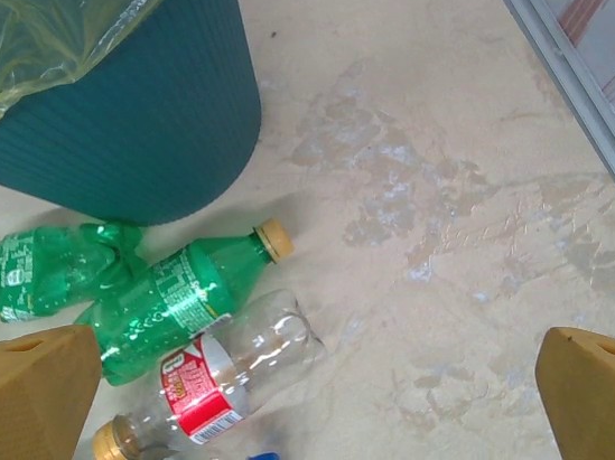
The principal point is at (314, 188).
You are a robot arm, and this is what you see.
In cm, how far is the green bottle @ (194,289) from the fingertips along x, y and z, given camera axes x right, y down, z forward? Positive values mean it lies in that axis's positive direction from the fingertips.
(-8.0, 3.2, 19.6)
